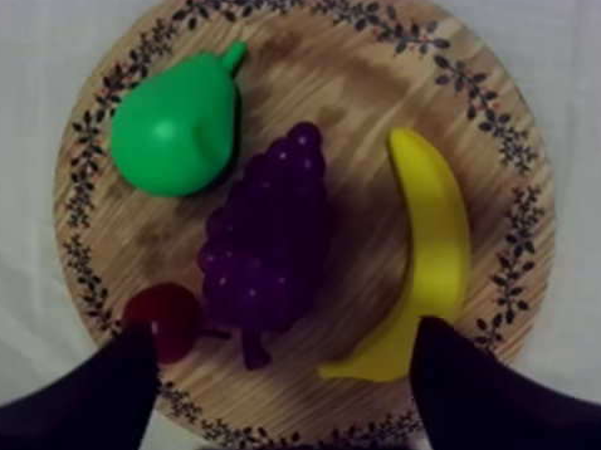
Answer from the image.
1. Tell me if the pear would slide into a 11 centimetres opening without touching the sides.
Yep
